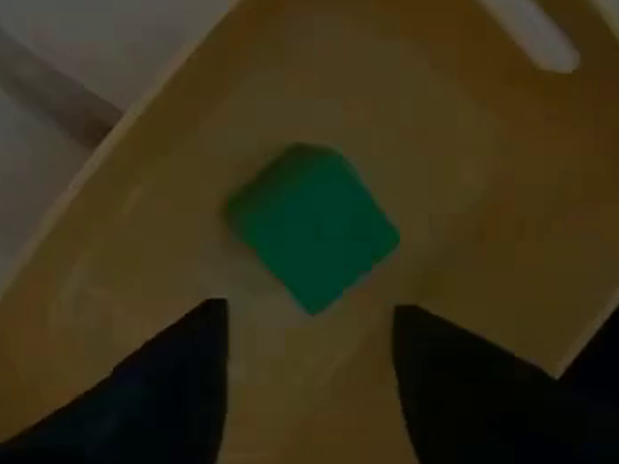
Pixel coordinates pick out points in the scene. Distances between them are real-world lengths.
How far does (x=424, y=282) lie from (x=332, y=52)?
71mm

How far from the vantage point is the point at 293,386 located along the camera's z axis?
0.174 m

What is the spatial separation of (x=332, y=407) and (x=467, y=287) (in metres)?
0.053

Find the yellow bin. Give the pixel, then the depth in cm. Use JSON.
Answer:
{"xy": [580, 133], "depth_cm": 15.0}

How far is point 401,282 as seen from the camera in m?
0.174

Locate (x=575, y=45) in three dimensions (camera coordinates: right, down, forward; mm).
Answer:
(56, -40, 128)

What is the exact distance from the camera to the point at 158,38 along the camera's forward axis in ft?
0.493

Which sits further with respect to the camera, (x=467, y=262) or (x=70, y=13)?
(x=467, y=262)

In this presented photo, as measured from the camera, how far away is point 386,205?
6.65 inches

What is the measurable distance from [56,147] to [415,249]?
0.104 metres

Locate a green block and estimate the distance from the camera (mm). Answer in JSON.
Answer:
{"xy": [311, 224], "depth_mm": 142}

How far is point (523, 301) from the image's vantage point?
15.5 cm

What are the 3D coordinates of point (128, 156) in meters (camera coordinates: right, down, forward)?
(-0.045, -0.019, 0.142)

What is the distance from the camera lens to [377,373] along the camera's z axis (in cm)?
17.6

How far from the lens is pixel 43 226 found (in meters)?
0.119

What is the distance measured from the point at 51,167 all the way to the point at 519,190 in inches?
5.08

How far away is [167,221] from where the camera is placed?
0.156 meters
